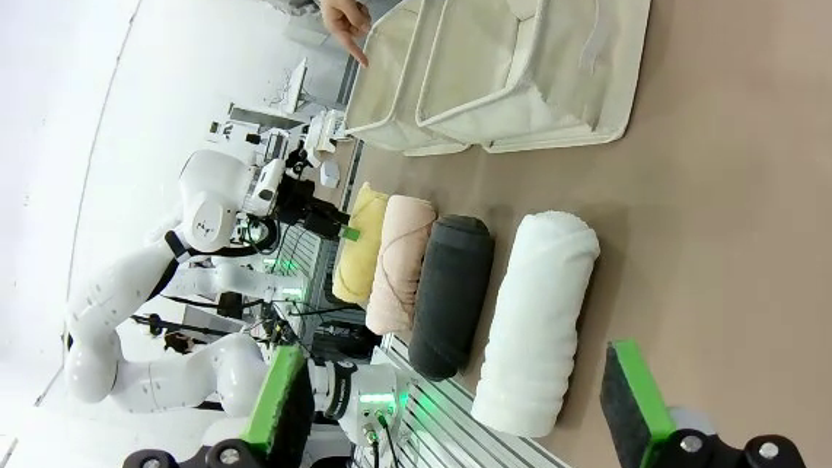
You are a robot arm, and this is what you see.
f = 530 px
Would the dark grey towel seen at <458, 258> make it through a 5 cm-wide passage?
no
